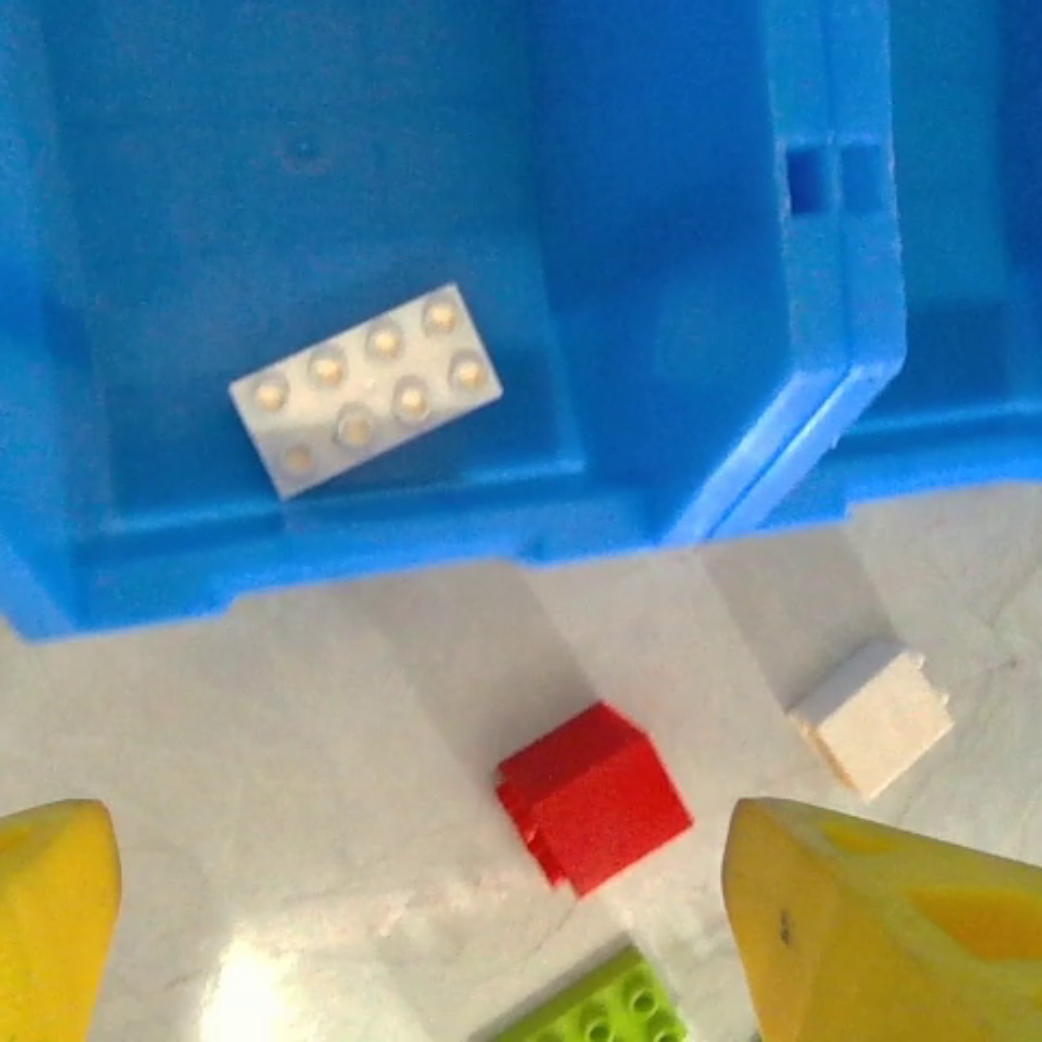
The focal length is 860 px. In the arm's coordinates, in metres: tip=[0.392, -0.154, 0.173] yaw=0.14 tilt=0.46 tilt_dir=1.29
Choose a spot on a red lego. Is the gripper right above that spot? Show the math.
Red lego: pixel (591, 802)
Going straight down, the gripper lands at: (310, 629)
Offset right in the picture ~ 0.072 m
Offset up in the picture ~ -0.044 m
Picture right, in the arm's axes = (cos(yaw), sin(yaw)) = (cos(0.14), sin(0.14)) = (0.990, 0.140)
Picture up, in the arm's axes = (-sin(yaw), cos(yaw)) = (-0.140, 0.990)
Move = offset right * picture right + offset up * picture up = 0.072 * (0.990, 0.140) + (-0.044) * (-0.140, 0.990) = (0.077, -0.033) m
Target = tip + move = (0.392, -0.154) + (0.077, -0.033) = (0.469, -0.187) m
Distance to move = sqrt(0.077**2 + (-0.033)**2) = 0.084 m
Lined up (within 0.02 m)? 0.084 >= 0.02, so no
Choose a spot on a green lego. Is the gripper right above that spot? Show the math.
Green lego: pixel (621, 1004)
Going straight down, the gripper lands at: (310, 629)
Offset right in the picture ~ 0.093 m
Offset up in the picture ~ -0.119 m
Picture right, in the arm's axes = (cos(yaw), sin(yaw)) = (cos(0.14), sin(0.14)) = (0.990, 0.140)
Picture up, in the arm's axes = (-sin(yaw), cos(yaw)) = (-0.140, 0.990)
Move = offset right * picture right + offset up * picture up = 0.093 * (0.990, 0.140) + (-0.119) * (-0.140, 0.990) = (0.109, -0.105) m
Target = tip + move = (0.392, -0.154) + (0.109, -0.105) = (0.501, -0.259) m
Distance to move = sqrt(0.109**2 + (-0.105)**2) = 0.151 m
Lined up (within 0.02 m)? 0.151 >= 0.02, so no
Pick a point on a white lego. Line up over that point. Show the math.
White lego: pixel (409, 370)
Going straight down, the gripper lands at: (310, 629)
Offset right in the picture ~ 0.024 m
Offset up in the picture ~ 0.069 m
Picture right, in the arm's axes = (cos(yaw), sin(yaw)) = (cos(0.14), sin(0.14)) = (0.990, 0.140)
Picture up, in the arm's axes = (-sin(yaw), cos(yaw)) = (-0.140, 0.990)
Move = offset right * picture right + offset up * picture up = 0.024 * (0.990, 0.140) + 0.069 * (-0.140, 0.990) = (0.014, 0.072) m
Target = tip + move = (0.392, -0.154) + (0.014, 0.072) = (0.406, -0.082) m
Distance to move = sqrt(0.014**2 + 0.072**2) = 0.073 m
Lined up already (within 0.02 m)? 0.073 >= 0.02, so no
